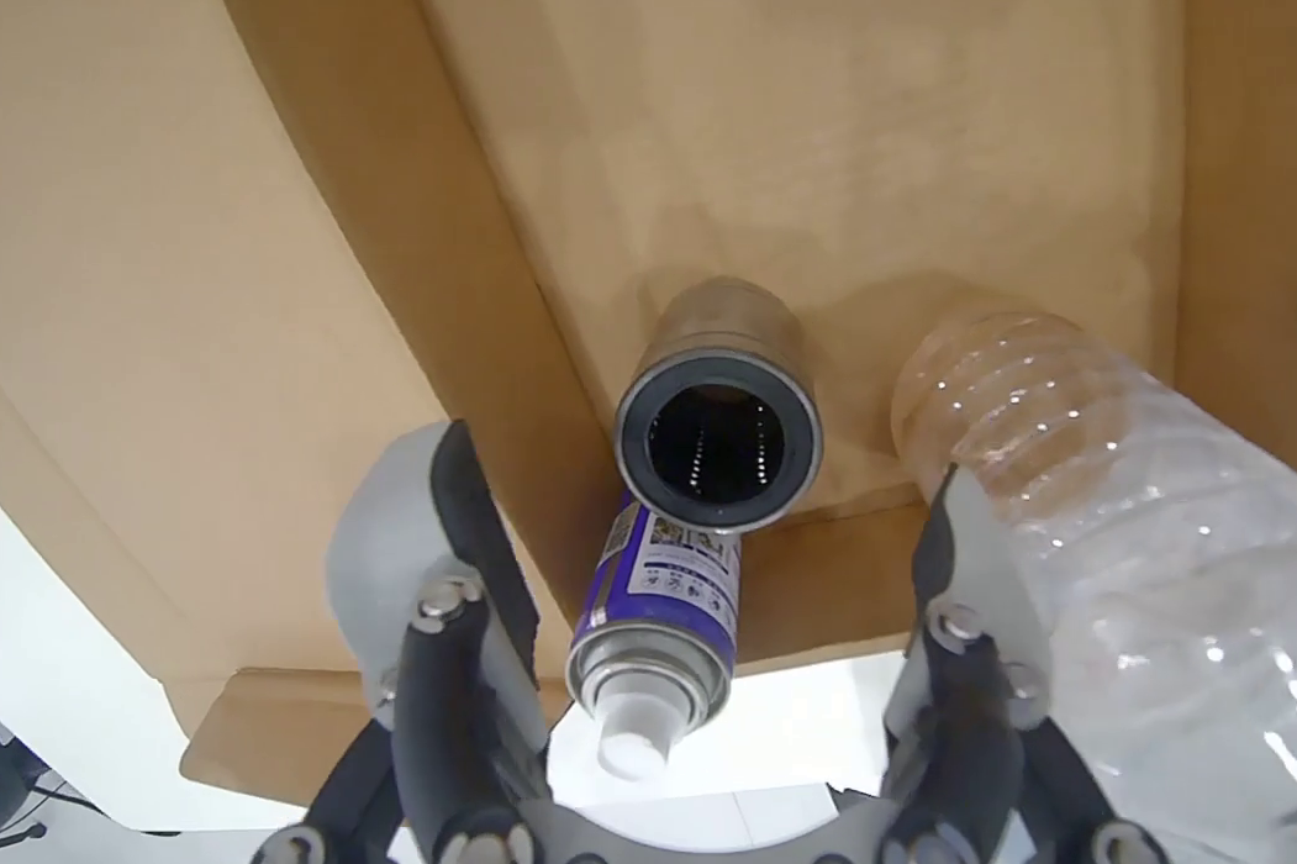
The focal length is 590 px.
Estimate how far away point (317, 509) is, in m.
0.184
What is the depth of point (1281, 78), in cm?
12.7
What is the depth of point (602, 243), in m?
0.192
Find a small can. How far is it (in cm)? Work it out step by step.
Pixel: (649, 667)
Endpoints: (580, 621), (732, 670)
Size in the image = sqrt((732 - 580)**2 + (670 - 621)**2) = 160 px
True size ~ 4.1 cm
Distance from the camera = focal length * true size / size in the image = 590 * 4.1 / 160 = 15.1 cm
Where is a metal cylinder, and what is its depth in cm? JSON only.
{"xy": [676, 441], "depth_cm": 16.0}
